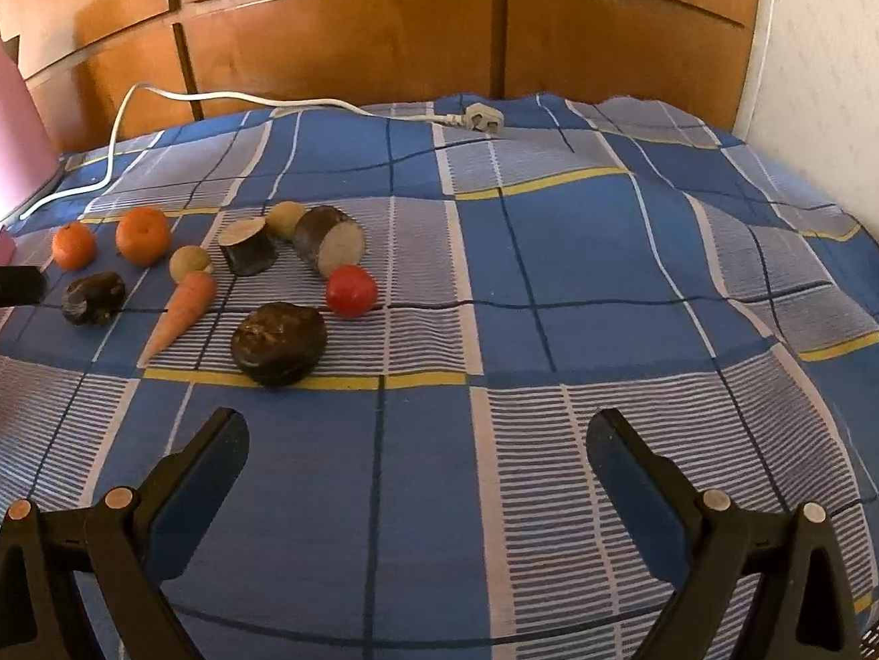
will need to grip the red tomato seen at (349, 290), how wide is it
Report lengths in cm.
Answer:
About 2.5 cm.
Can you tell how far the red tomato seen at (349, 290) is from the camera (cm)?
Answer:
About 19.6 cm.
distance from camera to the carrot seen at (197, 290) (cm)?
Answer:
About 20.3 cm.
